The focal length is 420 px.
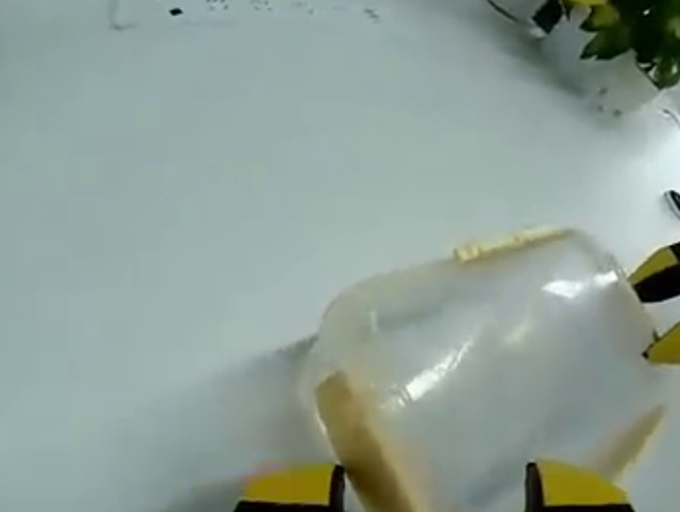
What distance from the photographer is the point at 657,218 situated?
45.4 cm

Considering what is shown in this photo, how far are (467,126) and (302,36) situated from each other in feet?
0.546

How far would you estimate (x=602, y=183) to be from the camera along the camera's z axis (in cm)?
41.6

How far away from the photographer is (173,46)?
0.853ft

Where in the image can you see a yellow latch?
(381, 473)

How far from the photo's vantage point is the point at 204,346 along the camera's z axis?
174 mm

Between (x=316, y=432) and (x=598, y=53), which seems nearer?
(x=316, y=432)

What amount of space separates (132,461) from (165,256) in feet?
0.307

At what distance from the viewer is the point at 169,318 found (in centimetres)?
17.4

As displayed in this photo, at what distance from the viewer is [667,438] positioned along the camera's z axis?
24.9 centimetres

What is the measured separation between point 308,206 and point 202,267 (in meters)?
0.071

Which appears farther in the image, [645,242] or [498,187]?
[645,242]

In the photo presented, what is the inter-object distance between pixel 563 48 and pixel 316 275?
23.27 inches

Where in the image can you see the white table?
(51, 220)

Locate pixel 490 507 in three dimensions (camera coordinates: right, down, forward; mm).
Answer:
(41, 76, 102)

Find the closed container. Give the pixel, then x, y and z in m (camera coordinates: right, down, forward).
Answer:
[473,367], at (0.042, 0.036, 0.124)

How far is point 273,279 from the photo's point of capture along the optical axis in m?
0.203

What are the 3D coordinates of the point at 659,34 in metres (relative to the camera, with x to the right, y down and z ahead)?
(0.415, -0.323, 0.386)

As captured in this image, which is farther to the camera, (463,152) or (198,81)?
(463,152)

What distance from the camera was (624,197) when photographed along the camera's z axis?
1.407 feet
